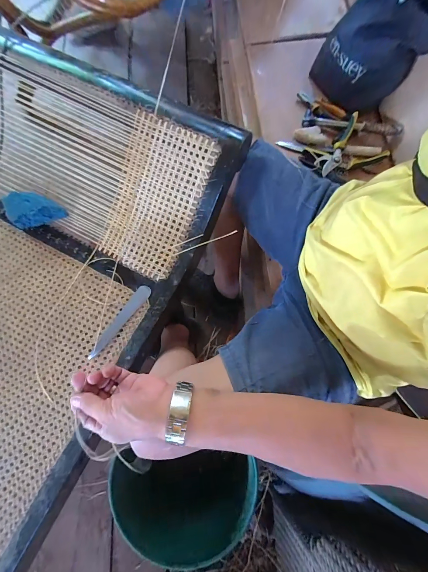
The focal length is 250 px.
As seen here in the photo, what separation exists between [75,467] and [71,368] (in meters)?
0.178

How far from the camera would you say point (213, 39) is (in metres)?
1.111

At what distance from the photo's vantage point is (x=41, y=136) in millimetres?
541

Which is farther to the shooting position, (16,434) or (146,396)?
(16,434)

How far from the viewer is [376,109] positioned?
69.0 cm

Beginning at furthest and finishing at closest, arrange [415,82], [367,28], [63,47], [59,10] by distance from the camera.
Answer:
[63,47], [59,10], [415,82], [367,28]

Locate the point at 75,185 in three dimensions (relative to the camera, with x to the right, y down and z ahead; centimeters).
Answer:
(-31.7, -22.9, 55.6)

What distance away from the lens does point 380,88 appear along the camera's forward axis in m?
0.673

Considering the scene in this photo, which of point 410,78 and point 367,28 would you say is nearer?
point 367,28

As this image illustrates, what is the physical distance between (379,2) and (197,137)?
511 millimetres

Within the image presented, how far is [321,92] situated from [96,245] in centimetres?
73.7

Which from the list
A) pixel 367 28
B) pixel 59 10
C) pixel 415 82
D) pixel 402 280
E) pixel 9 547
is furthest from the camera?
pixel 59 10

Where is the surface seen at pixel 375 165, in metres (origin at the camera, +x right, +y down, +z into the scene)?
(0.417, -0.313, 0.676)

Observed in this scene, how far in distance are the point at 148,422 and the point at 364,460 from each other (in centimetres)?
23.7

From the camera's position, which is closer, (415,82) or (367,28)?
(367,28)

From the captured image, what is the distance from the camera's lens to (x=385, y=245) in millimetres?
292

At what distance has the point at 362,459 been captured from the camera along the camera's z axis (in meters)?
0.282

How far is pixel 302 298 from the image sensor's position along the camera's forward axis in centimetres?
46.9

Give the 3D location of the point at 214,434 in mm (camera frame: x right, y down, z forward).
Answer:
(-1, 173, 296)

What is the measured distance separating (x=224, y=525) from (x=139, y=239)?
606mm

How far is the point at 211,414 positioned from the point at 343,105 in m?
0.848

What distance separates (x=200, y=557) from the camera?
1.524ft

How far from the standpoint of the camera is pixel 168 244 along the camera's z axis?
55.1 cm
